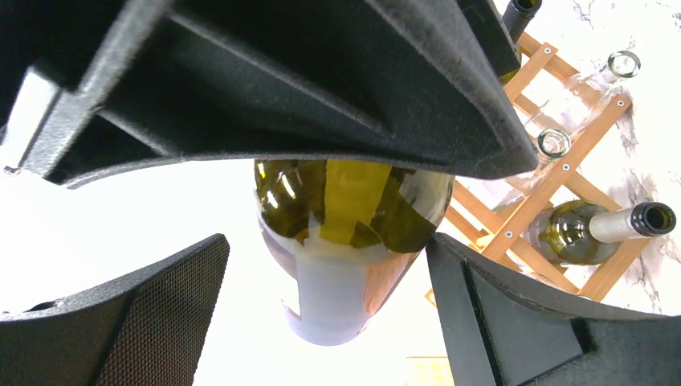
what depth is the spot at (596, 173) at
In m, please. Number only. 0.47
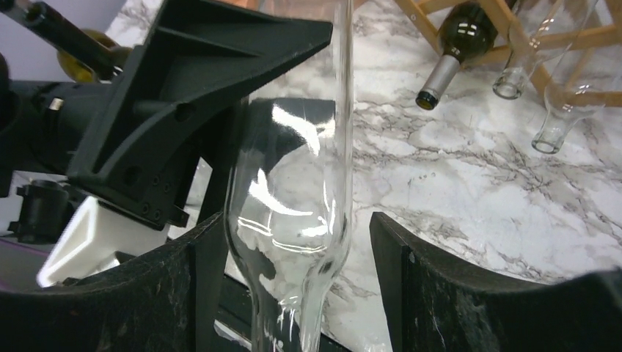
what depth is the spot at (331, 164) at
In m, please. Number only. 0.14
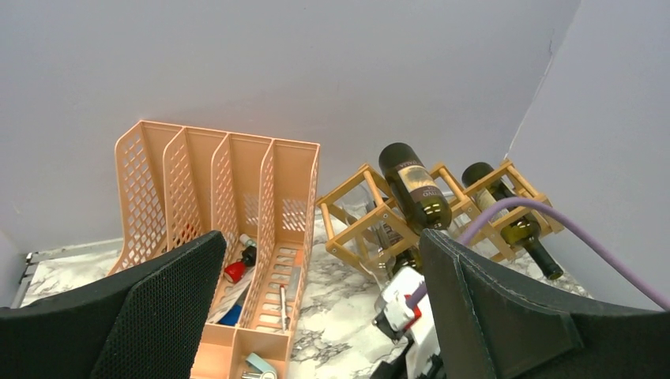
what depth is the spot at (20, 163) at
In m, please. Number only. 0.59
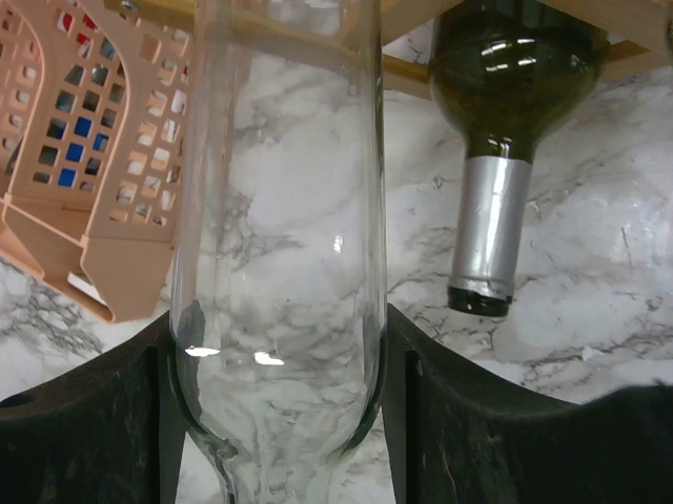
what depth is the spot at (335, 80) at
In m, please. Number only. 0.11
